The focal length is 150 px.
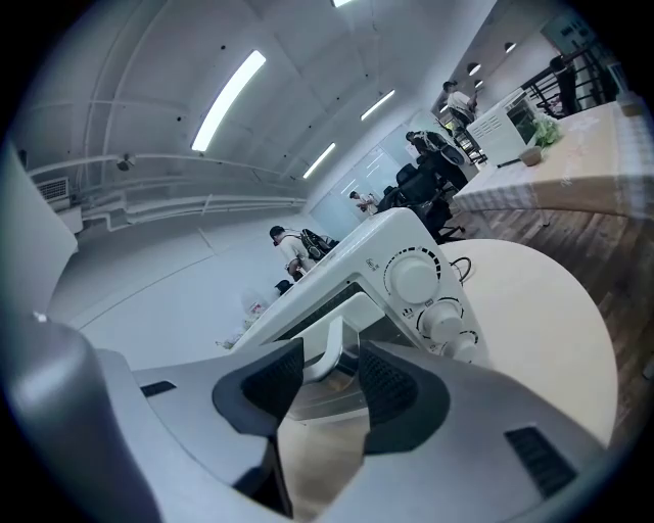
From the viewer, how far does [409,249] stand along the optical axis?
120mm

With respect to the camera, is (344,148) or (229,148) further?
(344,148)

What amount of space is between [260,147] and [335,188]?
2.772 m

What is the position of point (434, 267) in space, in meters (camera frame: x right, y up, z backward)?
(0.088, -0.004, -0.119)

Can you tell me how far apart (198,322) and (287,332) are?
2.144 metres

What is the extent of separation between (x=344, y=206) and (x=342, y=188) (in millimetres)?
645

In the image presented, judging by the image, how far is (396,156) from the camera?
4253 mm

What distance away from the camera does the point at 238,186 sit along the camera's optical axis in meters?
3.230

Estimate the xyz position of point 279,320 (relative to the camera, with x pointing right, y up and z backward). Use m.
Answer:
(-0.059, -0.065, -0.164)

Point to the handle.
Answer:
[329,342]

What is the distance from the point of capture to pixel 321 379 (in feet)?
0.309

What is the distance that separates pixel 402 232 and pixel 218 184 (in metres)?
3.970

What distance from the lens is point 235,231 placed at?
2.860 metres

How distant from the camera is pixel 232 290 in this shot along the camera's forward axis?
210.8 cm

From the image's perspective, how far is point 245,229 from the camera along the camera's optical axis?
3.124 m

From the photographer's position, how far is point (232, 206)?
8.595 ft

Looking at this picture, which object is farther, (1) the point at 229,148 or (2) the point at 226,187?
(2) the point at 226,187

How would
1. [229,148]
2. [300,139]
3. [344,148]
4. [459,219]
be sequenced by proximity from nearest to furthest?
[459,219] < [229,148] < [300,139] < [344,148]
